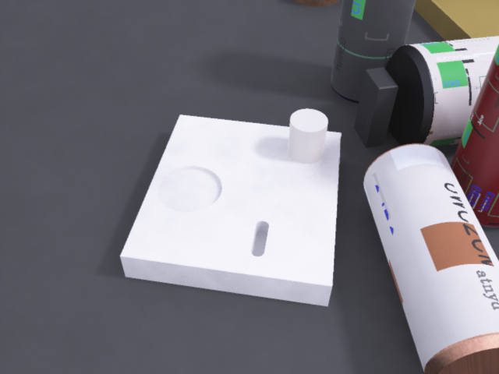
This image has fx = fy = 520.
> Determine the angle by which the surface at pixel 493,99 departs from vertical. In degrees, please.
0
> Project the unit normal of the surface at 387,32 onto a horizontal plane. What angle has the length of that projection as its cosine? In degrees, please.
0
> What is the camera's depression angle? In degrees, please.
45
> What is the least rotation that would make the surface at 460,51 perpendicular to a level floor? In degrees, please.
86
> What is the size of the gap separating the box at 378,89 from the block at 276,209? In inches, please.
1
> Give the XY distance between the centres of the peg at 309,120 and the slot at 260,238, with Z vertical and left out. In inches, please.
3
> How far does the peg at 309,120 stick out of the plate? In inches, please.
1
